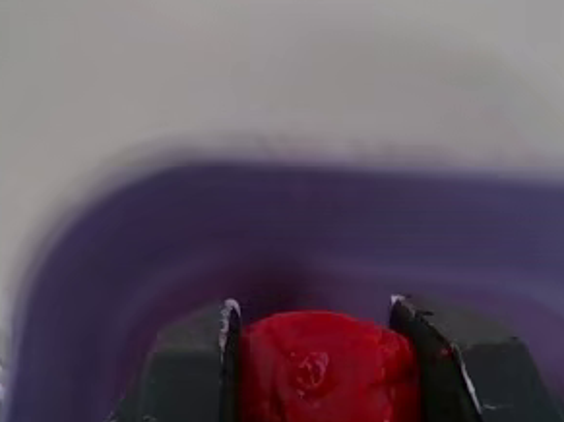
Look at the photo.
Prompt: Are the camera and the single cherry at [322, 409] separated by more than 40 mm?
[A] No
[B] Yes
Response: [B] Yes

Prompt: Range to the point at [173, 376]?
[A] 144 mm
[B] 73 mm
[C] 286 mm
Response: [B] 73 mm

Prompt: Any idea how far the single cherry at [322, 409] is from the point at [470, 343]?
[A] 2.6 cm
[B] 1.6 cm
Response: [B] 1.6 cm

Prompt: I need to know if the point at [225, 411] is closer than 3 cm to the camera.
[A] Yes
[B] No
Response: [B] No

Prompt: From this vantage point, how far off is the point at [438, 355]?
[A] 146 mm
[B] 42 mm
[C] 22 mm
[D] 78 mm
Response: [D] 78 mm

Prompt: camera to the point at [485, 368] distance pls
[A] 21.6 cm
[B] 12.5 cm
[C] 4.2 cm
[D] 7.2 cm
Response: [D] 7.2 cm

